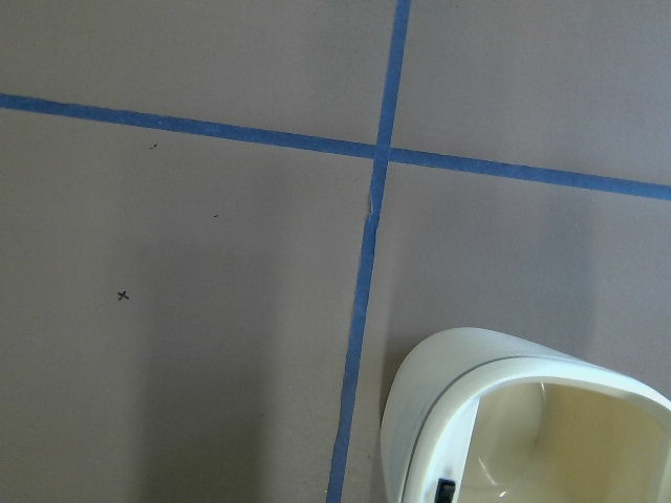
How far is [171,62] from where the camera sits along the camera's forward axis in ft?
1.11

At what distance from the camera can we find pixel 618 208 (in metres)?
0.35

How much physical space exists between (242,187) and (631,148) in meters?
0.28

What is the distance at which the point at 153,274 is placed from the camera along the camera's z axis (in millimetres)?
338

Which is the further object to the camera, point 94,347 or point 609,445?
point 94,347

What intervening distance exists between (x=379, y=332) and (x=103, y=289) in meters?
0.20

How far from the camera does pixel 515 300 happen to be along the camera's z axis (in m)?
0.34

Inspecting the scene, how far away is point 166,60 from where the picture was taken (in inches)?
13.33

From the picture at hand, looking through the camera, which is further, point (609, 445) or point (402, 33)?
point (402, 33)

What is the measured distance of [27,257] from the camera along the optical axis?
336 mm

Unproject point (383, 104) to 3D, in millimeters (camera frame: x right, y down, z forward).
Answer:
(33, -103, 342)

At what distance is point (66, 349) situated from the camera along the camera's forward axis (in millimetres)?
337

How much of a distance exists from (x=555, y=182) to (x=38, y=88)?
36.9cm

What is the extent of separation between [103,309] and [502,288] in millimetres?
281

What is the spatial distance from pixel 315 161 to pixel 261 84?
0.07m

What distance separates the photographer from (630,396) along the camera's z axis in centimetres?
21.9

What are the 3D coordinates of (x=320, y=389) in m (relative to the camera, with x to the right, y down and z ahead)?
(-0.012, 0.098, 0.341)

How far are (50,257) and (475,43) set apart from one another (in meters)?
0.33

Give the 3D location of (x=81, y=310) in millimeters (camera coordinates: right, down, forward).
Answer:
(-178, 42, 337)

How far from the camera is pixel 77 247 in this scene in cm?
33.7

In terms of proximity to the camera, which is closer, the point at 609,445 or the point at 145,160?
the point at 609,445
